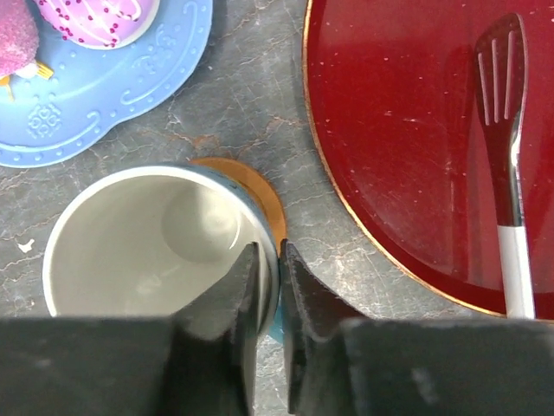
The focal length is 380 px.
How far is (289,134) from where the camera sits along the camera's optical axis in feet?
0.77

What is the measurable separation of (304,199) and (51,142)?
0.16 meters

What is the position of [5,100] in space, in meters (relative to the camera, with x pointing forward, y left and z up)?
(0.224, 0.165, 0.065)

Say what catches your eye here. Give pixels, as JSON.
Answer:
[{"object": "coaster", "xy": [260, 195]}]

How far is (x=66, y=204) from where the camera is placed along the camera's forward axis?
0.785ft

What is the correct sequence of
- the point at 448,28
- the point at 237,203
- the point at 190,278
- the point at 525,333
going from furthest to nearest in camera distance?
the point at 448,28 → the point at 190,278 → the point at 237,203 → the point at 525,333

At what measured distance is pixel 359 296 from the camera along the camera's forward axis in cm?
24.4

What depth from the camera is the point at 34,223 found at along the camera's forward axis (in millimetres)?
240

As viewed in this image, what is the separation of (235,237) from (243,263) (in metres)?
0.09

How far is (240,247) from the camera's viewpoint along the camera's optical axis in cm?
21.2

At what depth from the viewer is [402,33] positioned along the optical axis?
224 mm

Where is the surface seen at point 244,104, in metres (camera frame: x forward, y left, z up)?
(0.232, 0.020, 0.064)

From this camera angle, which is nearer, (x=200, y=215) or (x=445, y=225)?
(x=200, y=215)

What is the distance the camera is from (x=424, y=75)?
8.92 inches

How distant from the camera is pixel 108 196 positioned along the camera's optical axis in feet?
0.46

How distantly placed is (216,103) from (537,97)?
0.647ft

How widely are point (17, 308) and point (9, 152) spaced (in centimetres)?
10.5

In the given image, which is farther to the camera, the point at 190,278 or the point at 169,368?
the point at 190,278
